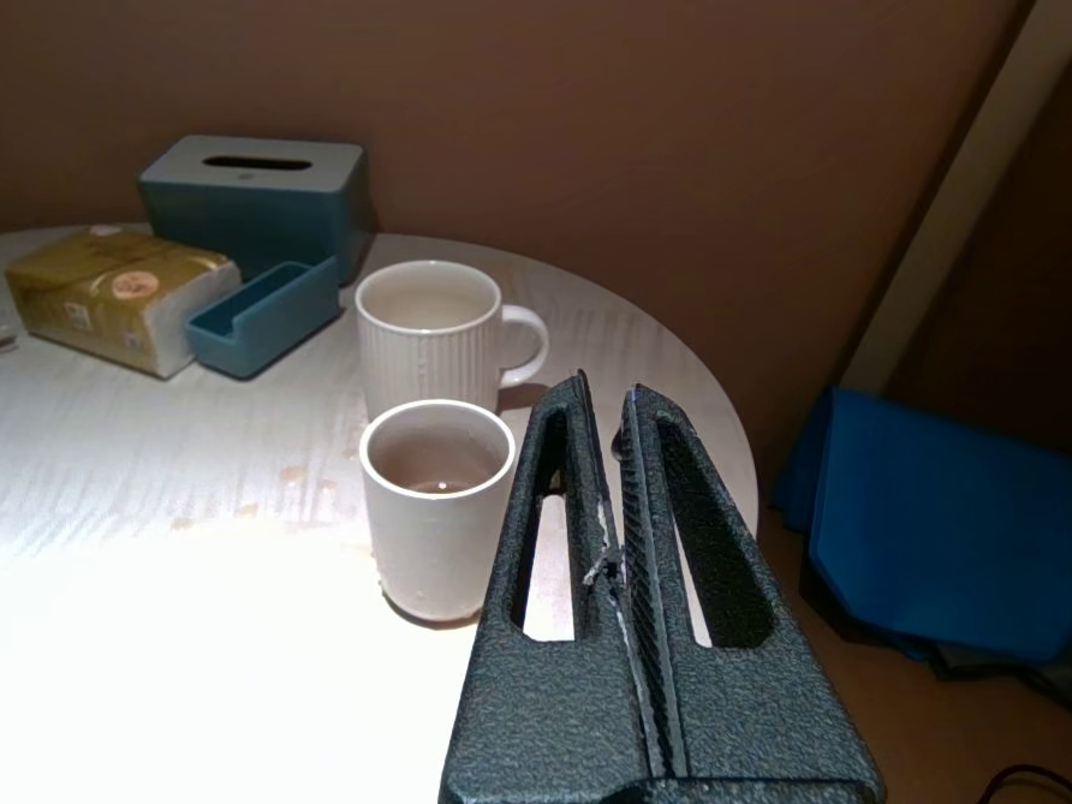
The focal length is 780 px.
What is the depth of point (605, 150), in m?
0.741
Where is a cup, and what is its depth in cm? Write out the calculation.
Pixel: (436, 442)
Edge pixels: (437, 399), (437, 620)
Size in the image = 620 - 399 = 221 px
True size ≈ 11.3 cm
Depth = focal length · true size / size in the image = 780 · 11.3 / 221 = 39.9 cm
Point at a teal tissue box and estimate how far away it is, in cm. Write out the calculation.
Pixel: (260, 200)
Edge pixels: (144, 202), (373, 215)
Size in the image = √((373 - 144)² + (215 - 202)²) = 229 px
True size ≈ 18.9 cm
Depth = focal length · true size / size in the image = 780 · 18.9 / 229 = 64.4 cm
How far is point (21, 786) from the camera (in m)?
0.338
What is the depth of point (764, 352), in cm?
91.3
